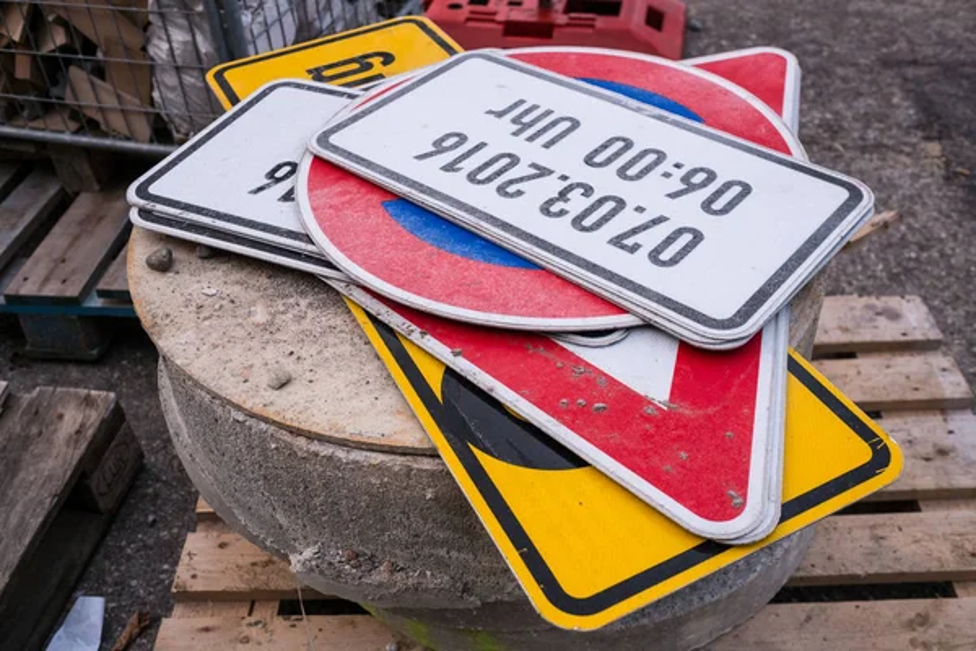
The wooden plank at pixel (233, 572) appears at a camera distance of 2.04 m.
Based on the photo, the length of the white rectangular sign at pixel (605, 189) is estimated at 0.61 m.
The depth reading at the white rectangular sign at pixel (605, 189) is 1.64 m.
